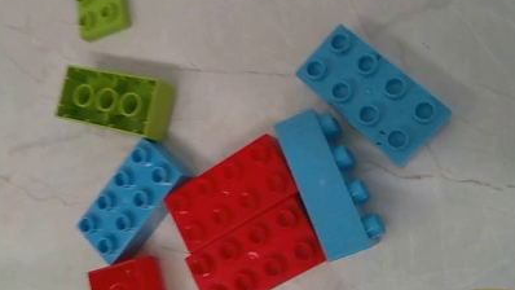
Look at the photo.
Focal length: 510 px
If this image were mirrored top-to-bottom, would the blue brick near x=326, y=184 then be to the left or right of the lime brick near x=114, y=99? right
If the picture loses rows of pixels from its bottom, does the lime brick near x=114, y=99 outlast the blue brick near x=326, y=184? yes
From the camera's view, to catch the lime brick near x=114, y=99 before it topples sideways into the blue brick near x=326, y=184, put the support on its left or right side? right
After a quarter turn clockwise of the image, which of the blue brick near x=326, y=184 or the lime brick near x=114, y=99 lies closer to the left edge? the blue brick
